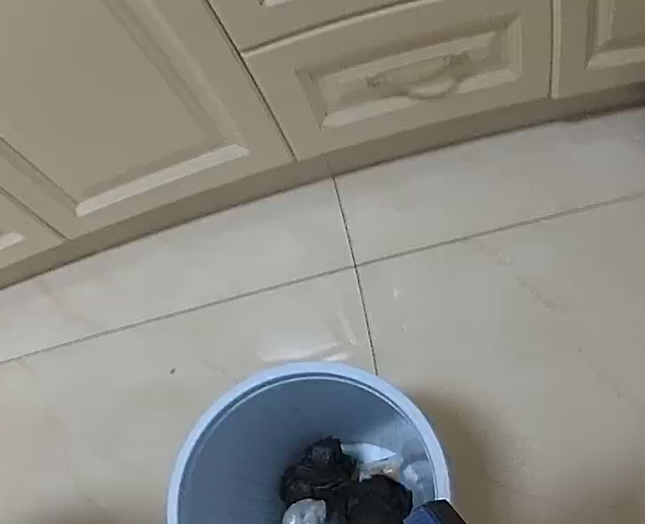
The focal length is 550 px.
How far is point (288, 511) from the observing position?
0.590 m

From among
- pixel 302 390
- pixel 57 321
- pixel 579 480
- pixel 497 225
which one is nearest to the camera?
pixel 302 390

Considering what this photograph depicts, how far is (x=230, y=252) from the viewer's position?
84.5 cm

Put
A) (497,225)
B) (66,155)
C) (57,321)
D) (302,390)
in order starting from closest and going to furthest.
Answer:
1. (302,390)
2. (66,155)
3. (497,225)
4. (57,321)

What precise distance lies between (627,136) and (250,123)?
596 millimetres

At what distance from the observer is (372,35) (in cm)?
61.6

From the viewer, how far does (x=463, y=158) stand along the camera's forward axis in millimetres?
824

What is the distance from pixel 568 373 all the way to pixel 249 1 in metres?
0.567

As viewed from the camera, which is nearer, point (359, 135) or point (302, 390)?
point (302, 390)

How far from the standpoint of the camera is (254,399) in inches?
19.48

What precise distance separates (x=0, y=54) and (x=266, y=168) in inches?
15.72

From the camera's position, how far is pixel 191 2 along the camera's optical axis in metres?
0.530

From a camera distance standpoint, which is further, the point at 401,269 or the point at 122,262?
the point at 122,262

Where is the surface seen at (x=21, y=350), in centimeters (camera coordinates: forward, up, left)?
(86.0, -14.9, 52.5)

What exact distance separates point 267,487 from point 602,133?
725 millimetres

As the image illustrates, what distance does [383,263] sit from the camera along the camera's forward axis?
775 millimetres

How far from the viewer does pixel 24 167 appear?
671mm

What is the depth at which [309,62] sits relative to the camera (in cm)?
63.7

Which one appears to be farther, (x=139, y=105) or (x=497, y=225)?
(x=497, y=225)

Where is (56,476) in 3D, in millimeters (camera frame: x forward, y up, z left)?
(735, -332, 403)

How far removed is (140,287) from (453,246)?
49.1cm

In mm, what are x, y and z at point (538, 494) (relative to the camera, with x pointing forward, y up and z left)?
(589, -259, -275)

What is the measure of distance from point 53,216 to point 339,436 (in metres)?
0.537
